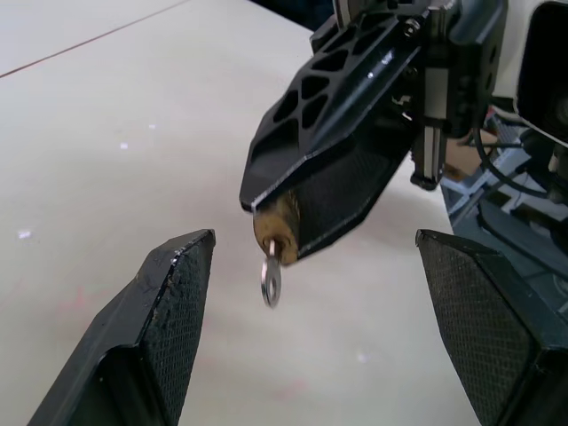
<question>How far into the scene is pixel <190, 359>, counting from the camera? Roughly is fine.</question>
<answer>77 mm</answer>
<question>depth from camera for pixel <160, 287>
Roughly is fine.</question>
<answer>67 mm</answer>
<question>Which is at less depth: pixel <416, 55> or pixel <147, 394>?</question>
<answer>pixel <147, 394></answer>
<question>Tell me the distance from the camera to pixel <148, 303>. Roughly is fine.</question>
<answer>64 mm</answer>
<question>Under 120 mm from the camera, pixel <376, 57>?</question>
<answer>yes</answer>
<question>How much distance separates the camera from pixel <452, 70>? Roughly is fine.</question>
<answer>102 mm</answer>
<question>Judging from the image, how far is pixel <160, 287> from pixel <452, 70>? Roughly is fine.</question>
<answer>99 mm</answer>
